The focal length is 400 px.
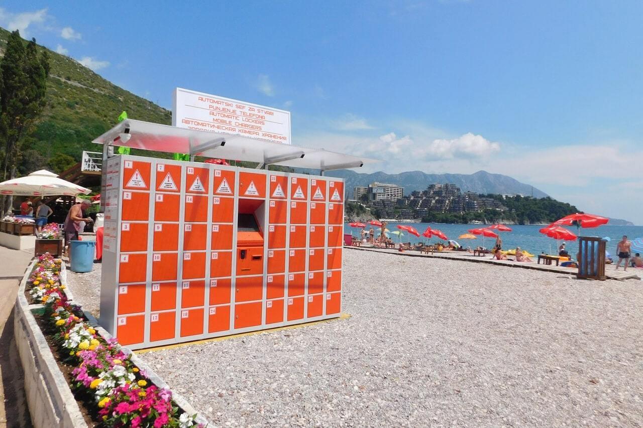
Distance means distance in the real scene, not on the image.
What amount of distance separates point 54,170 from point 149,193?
42.1 metres

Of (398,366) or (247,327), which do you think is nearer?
(398,366)

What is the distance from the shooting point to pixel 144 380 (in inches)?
139

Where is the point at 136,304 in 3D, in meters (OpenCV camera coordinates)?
(-2.48, 1.21, 5.39)

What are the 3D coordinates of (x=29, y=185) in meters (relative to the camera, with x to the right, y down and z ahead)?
(-10.45, -1.03, 14.40)

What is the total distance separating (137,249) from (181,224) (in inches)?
26.2

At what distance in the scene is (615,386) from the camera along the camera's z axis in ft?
15.6

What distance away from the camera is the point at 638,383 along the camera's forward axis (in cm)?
489

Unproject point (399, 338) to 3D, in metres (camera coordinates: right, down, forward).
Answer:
(1.23, 1.96, 6.33)

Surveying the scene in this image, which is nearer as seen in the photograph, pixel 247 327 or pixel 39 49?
pixel 247 327

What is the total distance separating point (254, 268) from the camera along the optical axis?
6.50 metres

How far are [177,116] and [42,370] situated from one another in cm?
426

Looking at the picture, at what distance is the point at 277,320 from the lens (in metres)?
6.79

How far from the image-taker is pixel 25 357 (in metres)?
4.74

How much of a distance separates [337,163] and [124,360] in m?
5.26

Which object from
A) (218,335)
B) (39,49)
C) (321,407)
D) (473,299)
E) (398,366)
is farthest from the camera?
(39,49)

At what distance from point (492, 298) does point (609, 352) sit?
4075 millimetres

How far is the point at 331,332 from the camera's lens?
6602 millimetres

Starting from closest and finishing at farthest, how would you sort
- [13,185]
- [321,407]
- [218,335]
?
[321,407]
[218,335]
[13,185]

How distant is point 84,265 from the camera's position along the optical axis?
1082 centimetres

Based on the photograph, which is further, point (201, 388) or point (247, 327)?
point (247, 327)

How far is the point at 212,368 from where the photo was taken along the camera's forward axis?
485 centimetres

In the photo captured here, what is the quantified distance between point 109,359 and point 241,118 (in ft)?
15.7
